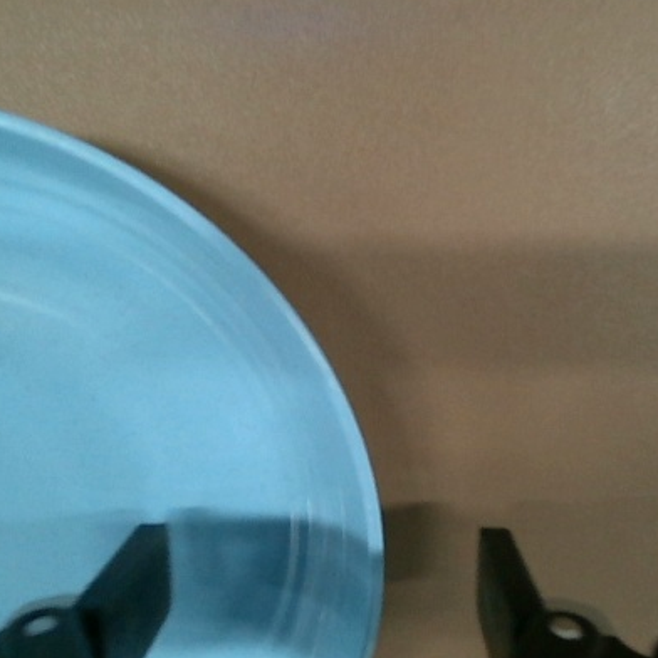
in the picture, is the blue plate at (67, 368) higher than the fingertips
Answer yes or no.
yes
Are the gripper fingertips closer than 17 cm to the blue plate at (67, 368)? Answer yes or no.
yes
